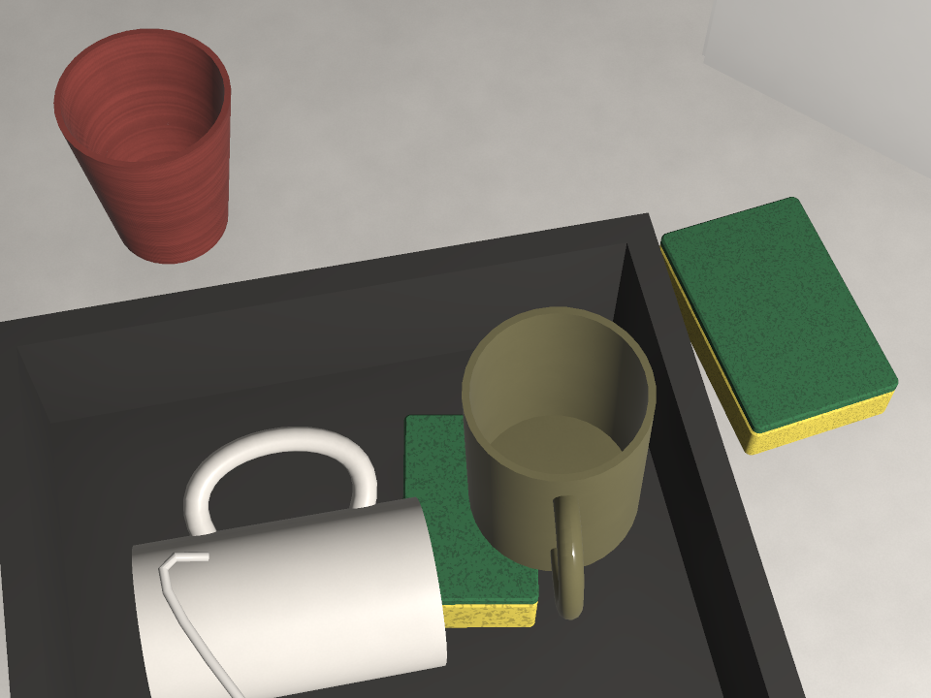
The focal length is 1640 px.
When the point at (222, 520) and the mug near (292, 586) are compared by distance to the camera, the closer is the mug near (292, 586).
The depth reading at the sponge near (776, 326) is 30 inches.
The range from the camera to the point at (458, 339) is 31 inches.
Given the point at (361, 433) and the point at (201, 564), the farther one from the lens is the point at (361, 433).
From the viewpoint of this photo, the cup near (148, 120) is 32 inches away.
